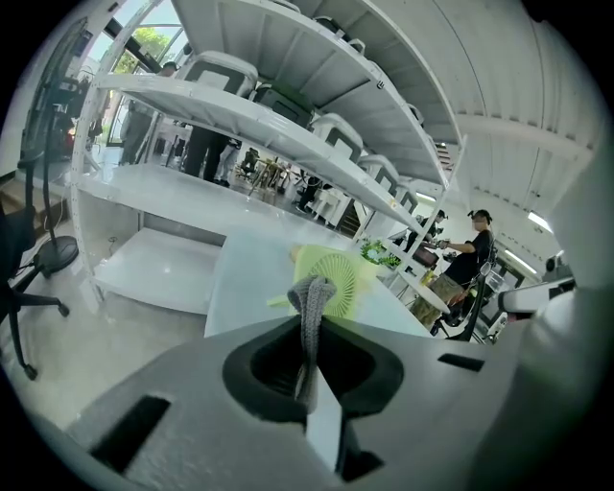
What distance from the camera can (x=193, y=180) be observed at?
721mm

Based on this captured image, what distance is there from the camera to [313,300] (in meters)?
0.090

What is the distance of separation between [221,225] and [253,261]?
0.222 meters

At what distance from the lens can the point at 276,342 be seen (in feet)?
0.225

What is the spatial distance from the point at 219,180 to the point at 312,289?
3487 mm

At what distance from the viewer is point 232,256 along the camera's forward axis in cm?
31.5

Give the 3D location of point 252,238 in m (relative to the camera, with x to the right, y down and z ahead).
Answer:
(-0.172, -0.015, 0.448)

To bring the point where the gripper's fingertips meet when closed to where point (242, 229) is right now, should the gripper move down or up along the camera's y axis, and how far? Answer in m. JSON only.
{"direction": "up", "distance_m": 0.099}

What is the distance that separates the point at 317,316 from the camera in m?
0.087

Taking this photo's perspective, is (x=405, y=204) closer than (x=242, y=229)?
No

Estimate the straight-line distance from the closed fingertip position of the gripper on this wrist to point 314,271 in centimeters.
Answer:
7.5

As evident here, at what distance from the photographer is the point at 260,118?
1.098 ft

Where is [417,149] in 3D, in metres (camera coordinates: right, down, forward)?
(0.699, -0.591, 0.680)

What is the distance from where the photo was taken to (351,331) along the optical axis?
75 mm

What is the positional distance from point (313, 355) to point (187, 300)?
790 mm

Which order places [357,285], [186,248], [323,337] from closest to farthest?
[323,337] < [357,285] < [186,248]

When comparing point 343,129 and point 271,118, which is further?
point 343,129

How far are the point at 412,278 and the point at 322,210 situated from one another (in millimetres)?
3288

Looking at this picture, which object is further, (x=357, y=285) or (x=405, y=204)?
(x=405, y=204)

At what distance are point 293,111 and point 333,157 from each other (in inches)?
12.55

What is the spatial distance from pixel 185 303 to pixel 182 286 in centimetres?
11.1

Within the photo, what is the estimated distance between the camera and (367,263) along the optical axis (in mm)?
541

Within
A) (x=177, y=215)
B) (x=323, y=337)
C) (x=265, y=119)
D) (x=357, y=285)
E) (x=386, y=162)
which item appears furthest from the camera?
(x=386, y=162)

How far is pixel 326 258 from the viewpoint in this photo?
0.648 feet

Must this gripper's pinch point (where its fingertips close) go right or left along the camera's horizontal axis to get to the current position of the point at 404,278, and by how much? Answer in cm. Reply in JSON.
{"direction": "right", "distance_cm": 67.5}

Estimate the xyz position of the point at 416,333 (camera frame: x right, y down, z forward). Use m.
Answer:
(0.352, 0.289, 0.351)

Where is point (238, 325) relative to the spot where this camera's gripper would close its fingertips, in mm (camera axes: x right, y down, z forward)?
(-104, 64, 68)
